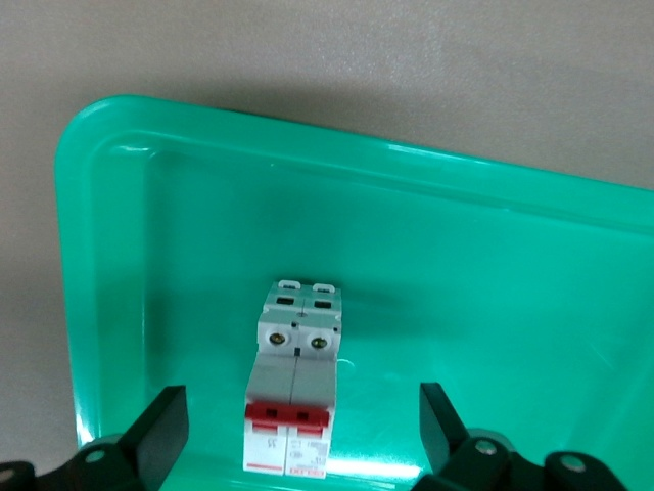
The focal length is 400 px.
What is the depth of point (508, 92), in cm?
17.1
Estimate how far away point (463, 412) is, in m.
0.238
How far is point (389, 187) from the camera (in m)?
0.187
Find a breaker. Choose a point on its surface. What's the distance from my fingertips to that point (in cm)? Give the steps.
Where the fingertips would meet: pixel (303, 391), depth ≈ 16.4 cm
Breaker: pixel (291, 388), depth ≈ 15.6 cm
Ahead = object depth − fingertip depth = 15.6 − 16.4 = -0.8 cm
Right of the fingertips ≈ -0.4 cm
Down from the fingertips ≈ -0.4 cm
Straight-line distance = √(ahead² + right² + down²) = √((-0.8)² + (-0.4)² + (-0.4)²) = 1.0 cm
